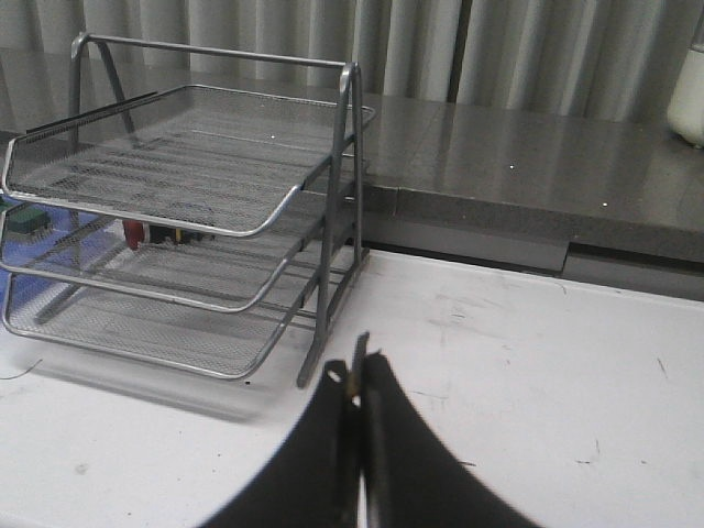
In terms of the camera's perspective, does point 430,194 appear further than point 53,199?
Yes

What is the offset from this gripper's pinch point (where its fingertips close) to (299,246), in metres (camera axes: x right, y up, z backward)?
(-0.044, 0.036, -0.340)

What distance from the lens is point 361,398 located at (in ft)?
0.306

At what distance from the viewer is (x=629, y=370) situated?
54.9 cm

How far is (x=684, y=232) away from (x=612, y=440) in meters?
0.310

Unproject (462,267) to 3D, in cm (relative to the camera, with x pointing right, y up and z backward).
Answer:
(15.1, -2.2, -71.7)

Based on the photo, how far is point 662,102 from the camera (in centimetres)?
118.8

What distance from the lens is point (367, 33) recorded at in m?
1.269

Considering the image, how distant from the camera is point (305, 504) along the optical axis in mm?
65

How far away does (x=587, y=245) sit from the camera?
68.6 cm

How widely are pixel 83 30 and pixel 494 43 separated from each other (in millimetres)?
1059

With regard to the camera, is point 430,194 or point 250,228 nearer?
point 250,228

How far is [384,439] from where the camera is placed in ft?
0.264

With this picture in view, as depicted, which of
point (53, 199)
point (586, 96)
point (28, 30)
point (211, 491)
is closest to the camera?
point (211, 491)

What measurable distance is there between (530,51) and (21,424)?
116.1 centimetres

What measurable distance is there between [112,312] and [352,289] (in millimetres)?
265

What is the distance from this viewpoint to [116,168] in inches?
20.35

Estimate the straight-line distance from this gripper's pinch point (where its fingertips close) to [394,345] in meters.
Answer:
0.449

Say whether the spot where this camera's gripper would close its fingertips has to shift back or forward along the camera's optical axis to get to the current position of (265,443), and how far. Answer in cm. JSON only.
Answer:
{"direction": "forward", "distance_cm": 31.6}

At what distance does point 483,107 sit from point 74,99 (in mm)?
908

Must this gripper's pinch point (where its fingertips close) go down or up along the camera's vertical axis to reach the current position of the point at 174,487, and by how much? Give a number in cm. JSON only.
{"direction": "down", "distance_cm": 13.7}

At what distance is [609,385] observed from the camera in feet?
1.724

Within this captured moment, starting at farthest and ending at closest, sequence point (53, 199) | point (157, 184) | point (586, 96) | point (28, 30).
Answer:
point (28, 30) → point (586, 96) → point (157, 184) → point (53, 199)

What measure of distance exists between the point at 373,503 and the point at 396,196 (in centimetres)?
65.1

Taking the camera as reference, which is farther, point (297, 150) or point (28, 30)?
point (28, 30)

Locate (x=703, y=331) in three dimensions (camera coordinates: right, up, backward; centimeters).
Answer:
(40.2, -9.1, -61.9)

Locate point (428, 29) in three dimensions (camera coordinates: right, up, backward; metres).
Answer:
(0.181, 0.504, -1.237)
